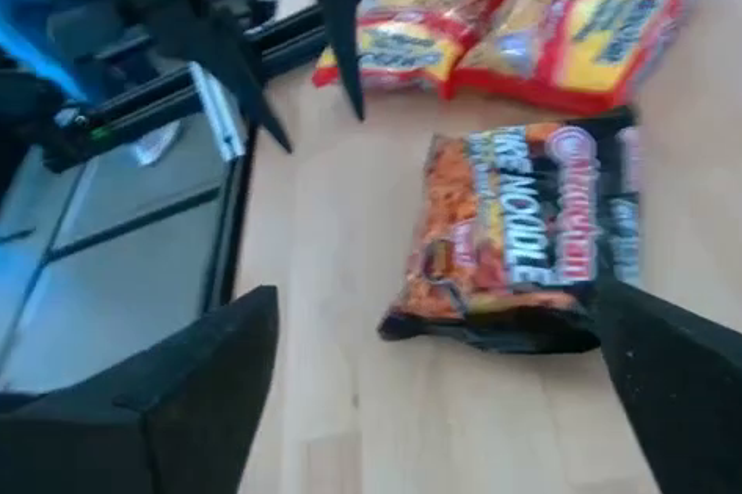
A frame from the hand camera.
<question>Hey, how wide's the dark Maruchan packet? Round it. Tell me briefly.</question>
<answer>Side to side, the width of the dark Maruchan packet is about 4 in.</answer>
<question>Distance of the dark Maruchan packet from the lens? Round it. Tell me briefly.</question>
<answer>In this image, the depth of the dark Maruchan packet is roughly 9 in.</answer>
